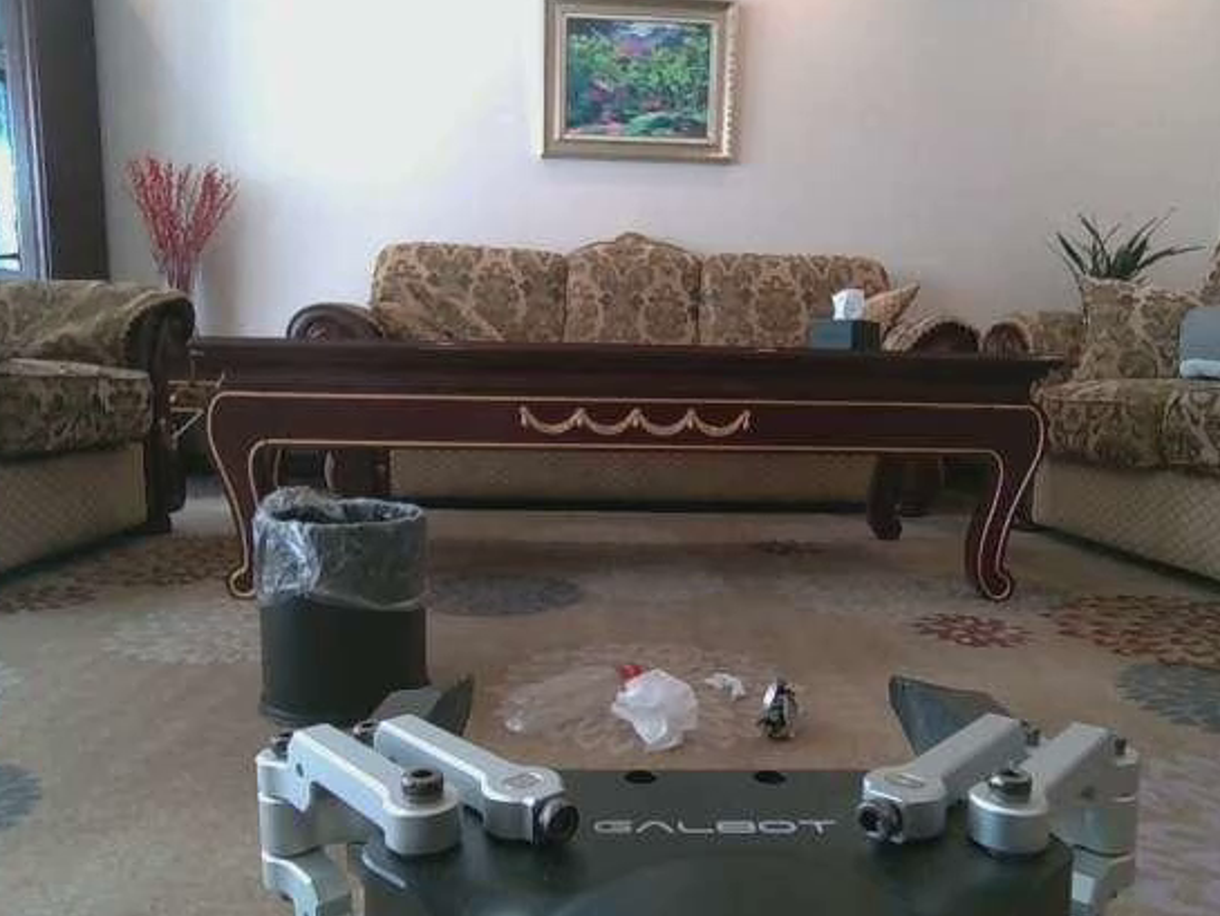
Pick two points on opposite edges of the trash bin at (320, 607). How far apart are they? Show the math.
Actual size: about 19.8 cm
Endpoints: (261, 608), (423, 606)
Apparent size = sqrt((423 - 261)^2 + (608 - 606)^2) = 162 px
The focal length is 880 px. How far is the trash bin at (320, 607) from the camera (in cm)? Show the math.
Distance = focal length * actual size / apparent size = 880 * 19.8 / 162 = 107.6 cm
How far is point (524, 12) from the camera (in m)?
3.56
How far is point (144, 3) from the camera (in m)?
3.47
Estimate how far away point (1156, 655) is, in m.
1.45
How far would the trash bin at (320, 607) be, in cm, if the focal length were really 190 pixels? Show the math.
Distance = focal length * actual size / apparent size = 190 * 19.8 / 162 = 23.2 cm
